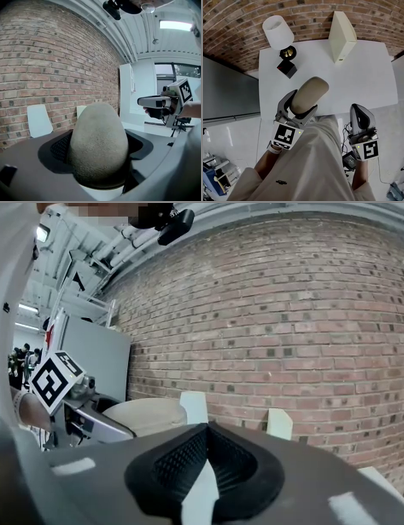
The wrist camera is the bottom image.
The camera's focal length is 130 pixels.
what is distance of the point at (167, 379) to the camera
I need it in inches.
about 32.6 in
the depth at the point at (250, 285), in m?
about 0.633 m
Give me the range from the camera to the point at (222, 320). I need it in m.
about 0.693 m
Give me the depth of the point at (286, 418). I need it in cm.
about 37.5 cm
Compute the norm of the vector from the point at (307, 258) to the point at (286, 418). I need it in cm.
about 87.1 cm
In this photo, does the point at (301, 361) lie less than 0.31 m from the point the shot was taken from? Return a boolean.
false
